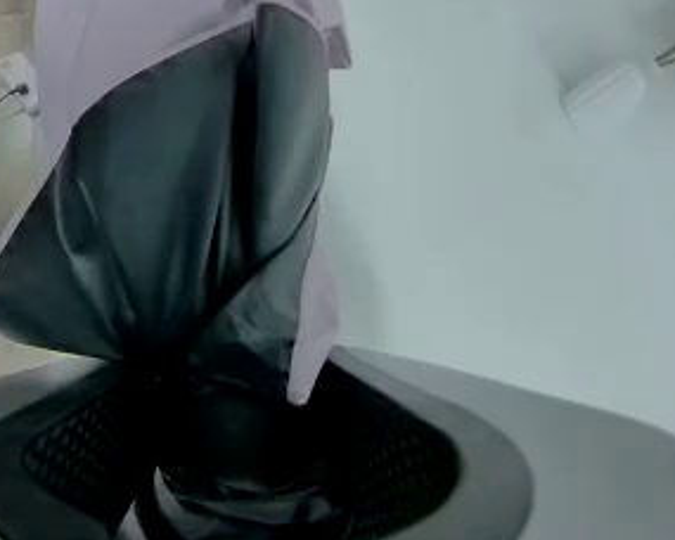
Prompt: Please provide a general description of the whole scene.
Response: A dark, glossy, folded material occupies the left and centre of the view, with pale pinkish-lilac material around it. The grey and black parts of a gripper with textured pads extend across the bottom. A pale, plain surface fills the right side, with a small whitish object near the upper right corner.

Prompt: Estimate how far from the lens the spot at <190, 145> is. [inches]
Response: 2.9

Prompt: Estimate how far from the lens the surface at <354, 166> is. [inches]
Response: 8.2

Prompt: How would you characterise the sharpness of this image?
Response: Soft and somewhat blurry.

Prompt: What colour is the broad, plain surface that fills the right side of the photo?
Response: The surface is a pale, slightly bluish white.

